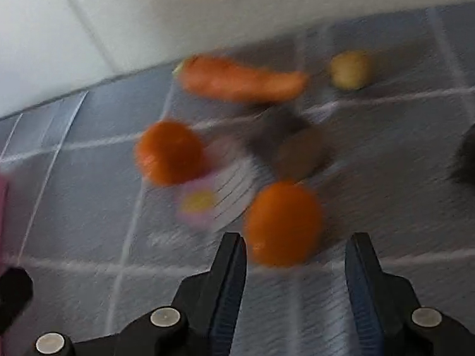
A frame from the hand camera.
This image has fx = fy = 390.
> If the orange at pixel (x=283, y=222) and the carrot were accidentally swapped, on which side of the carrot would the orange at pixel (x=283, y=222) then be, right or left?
left
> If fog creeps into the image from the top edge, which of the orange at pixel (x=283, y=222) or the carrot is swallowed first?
the carrot
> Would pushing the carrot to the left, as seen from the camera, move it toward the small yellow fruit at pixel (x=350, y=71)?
no
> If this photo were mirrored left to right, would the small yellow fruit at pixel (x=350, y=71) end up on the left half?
yes
